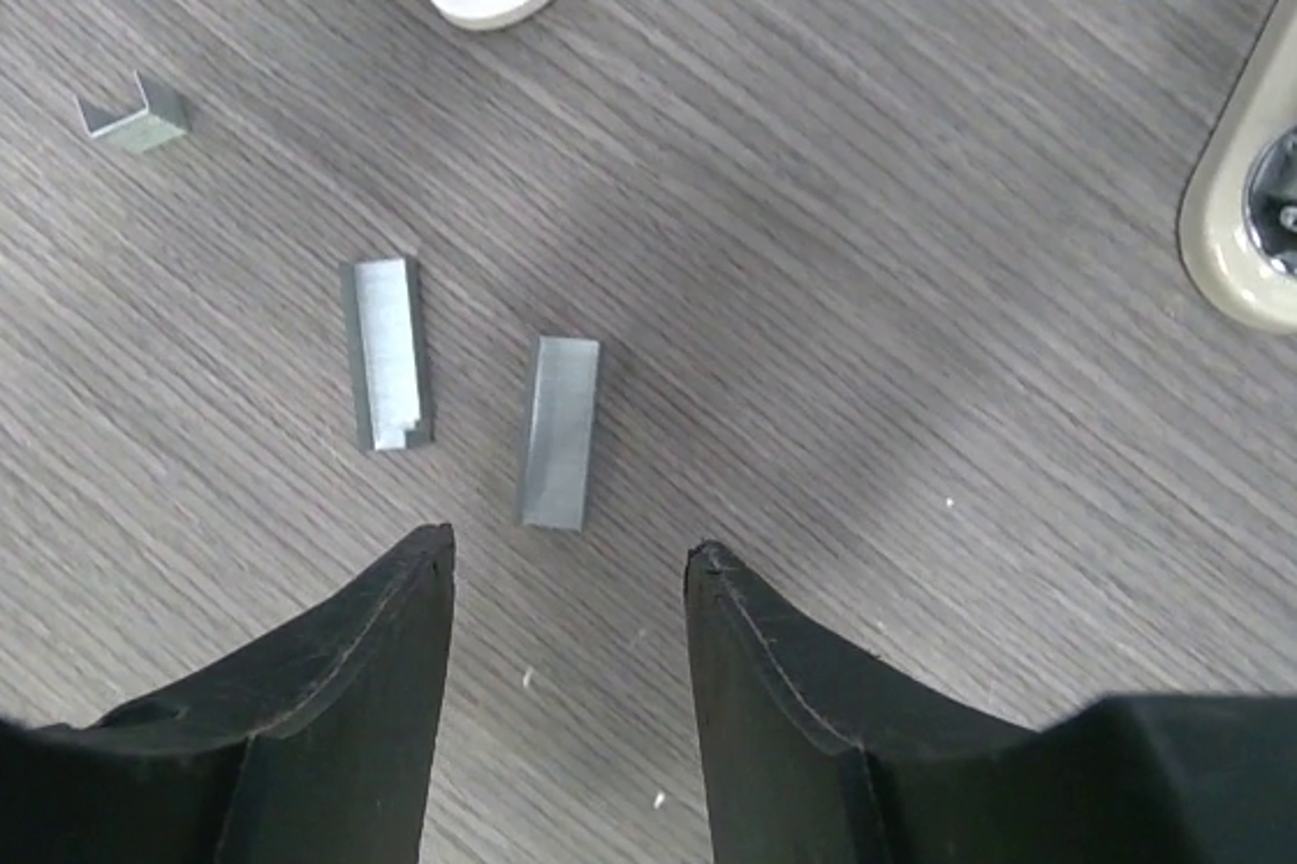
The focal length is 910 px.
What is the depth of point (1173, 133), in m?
0.157
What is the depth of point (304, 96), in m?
0.170
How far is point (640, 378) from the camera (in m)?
0.168
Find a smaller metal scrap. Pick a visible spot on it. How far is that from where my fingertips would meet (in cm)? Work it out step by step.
Where the fingertips would meet: at (565, 558), depth ≈ 14.9 cm
Smaller metal scrap: at (140, 130), depth ≈ 16.5 cm
Ahead = object depth - fingertip depth = 16.5 - 14.9 = 1.6 cm
Right of the fingertips ≈ -7.8 cm
Down from the fingertips ≈ -7.6 cm
Total distance = √(ahead² + right² + down²) = √(1.6² + (-7.8)² + (-7.6)²) = 11.0 cm
